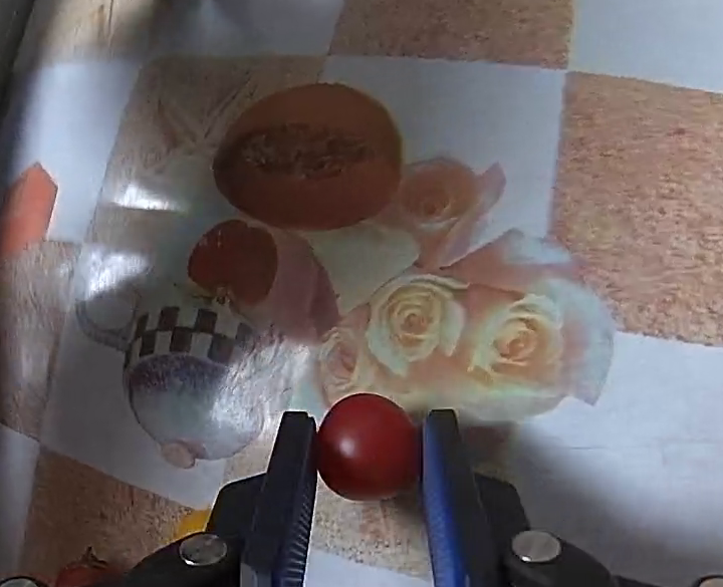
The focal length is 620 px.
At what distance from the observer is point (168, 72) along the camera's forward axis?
182mm

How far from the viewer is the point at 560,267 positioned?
136 mm

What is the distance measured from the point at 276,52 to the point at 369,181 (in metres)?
0.053

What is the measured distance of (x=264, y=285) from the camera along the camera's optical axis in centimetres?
15.6

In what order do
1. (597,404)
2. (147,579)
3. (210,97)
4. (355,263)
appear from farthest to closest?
(210,97), (355,263), (597,404), (147,579)

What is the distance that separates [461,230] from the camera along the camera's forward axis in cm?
14.4

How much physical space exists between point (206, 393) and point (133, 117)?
3.63 inches

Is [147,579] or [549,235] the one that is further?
[549,235]

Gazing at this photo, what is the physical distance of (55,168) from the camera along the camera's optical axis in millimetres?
189

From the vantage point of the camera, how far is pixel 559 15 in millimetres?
148

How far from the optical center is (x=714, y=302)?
0.123 meters

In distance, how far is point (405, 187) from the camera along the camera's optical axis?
151mm

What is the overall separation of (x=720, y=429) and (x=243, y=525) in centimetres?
10.1

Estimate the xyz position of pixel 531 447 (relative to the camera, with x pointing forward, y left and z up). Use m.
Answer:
(0.130, -0.037, -0.034)

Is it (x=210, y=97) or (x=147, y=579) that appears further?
(x=210, y=97)

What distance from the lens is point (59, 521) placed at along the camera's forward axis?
0.530ft

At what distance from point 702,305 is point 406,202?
0.075 m

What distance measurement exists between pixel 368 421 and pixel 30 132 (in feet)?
0.548

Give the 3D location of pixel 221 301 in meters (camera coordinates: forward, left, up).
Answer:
(0.159, 0.037, -0.002)

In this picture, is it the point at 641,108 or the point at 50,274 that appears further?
the point at 50,274

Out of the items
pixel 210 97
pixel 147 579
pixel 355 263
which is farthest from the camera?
pixel 210 97

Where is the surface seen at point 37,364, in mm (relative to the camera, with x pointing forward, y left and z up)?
(175, 102, -23)

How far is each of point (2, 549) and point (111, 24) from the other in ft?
0.614
